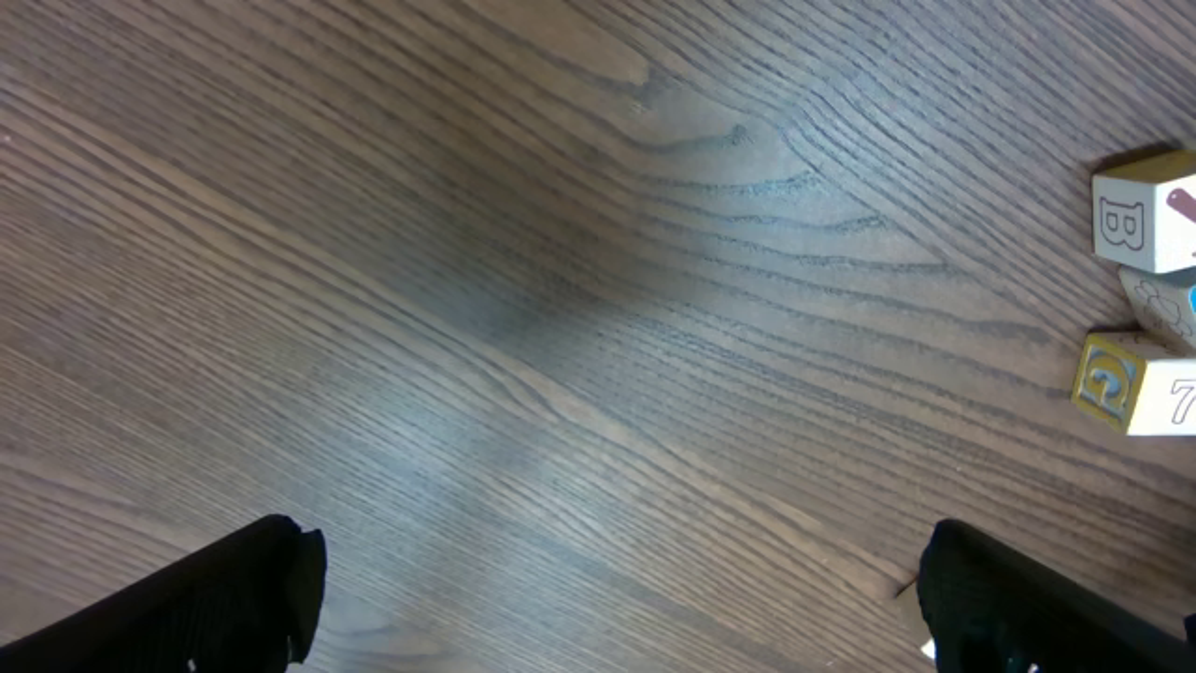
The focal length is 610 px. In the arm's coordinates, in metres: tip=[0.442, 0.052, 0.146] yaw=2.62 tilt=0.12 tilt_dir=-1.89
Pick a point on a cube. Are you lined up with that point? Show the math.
Cube: pixel (1144, 193)
Where the gripper would land: (608, 294)
Gap right in the image ≈ 0.171 m
Gap up in the image ≈ 0.043 m
Image right, in the arm's axes = (cos(yaw), sin(yaw)) = (cos(2.62), sin(2.62)) = (-0.867, 0.498)
Image up, in the arm's axes = (-sin(yaw), cos(yaw)) = (-0.498, -0.867)
Move = gap right · image right + gap up · image up = 0.171 · (-0.867, 0.498) + 0.043 · (-0.498, -0.867) = (-0.170, 0.048) m
New position = tip + move = (0.442, 0.052) + (-0.170, 0.048) = (0.272, 0.100) m
Length of the move = √((-0.170)² + 0.048²) = 0.177 m
Lined up (within 0.02 m)? 0.177 ≥ 0.02, so no
